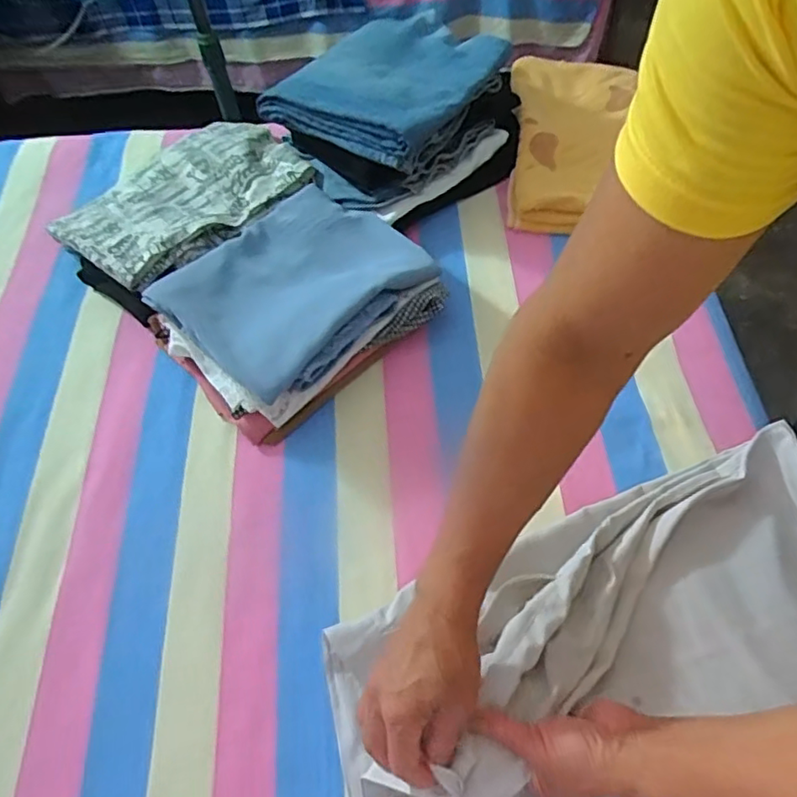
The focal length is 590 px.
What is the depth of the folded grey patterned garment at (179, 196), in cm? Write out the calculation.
Endpoints: (90, 261), (279, 137)
True size ≈ 29.4 cm
Size in the image = sqrt((279 - 90)^2 + (261 - 137)^2) = 226 px
Distance = focal length * true size / size in the image = 590 * 29.4 / 226 = 76.8 cm
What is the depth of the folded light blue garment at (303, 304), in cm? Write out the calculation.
Endpoints: (204, 353), (380, 218)
True size ≈ 24.9 cm
Size in the image = sqrt((380 - 204)^2 + (353 - 218)^2) = 222 px
Distance = focal length * true size / size in the image = 590 * 24.9 / 222 = 66.2 cm
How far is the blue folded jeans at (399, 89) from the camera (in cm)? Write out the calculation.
Endpoints: (258, 110), (510, 46)
True size ≈ 33.4 cm
Size in the image = sqrt((510 - 258)^2 + (110 - 46)^2) = 260 px
Distance = focal length * true size / size in the image = 590 * 33.4 / 260 = 75.8 cm
